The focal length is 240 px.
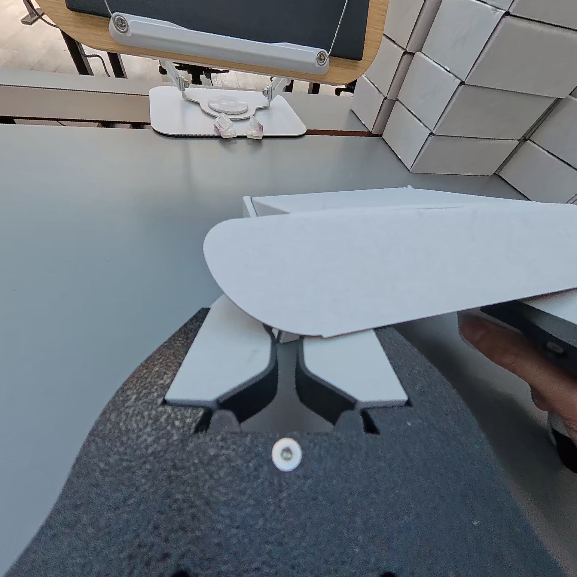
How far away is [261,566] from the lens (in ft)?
0.120

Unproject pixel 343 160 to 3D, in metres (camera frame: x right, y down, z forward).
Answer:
(0.081, -0.188, 0.355)

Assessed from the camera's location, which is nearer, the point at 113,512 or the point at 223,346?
the point at 113,512

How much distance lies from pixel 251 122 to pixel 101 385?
35.4cm

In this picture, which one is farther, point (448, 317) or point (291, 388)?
point (448, 317)

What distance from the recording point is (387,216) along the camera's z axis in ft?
0.349

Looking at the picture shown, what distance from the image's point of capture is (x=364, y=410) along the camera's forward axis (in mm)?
61

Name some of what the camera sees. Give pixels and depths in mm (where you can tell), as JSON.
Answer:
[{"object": "white cardboard box", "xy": [343, 201]}, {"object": "grey table", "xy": [93, 218], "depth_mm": 222}]

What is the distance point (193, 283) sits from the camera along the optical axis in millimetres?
199

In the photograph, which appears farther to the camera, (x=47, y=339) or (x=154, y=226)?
(x=154, y=226)

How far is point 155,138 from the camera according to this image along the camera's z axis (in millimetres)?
315

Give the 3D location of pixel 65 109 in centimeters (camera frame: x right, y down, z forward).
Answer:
(-29.8, -23.8, 32.3)

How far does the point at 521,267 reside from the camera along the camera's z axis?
0.112 metres

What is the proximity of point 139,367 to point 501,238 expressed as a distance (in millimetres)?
160

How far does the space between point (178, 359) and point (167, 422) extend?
0.063 ft

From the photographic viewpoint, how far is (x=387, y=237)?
102mm

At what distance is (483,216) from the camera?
0.394ft

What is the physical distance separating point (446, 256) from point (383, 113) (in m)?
0.409
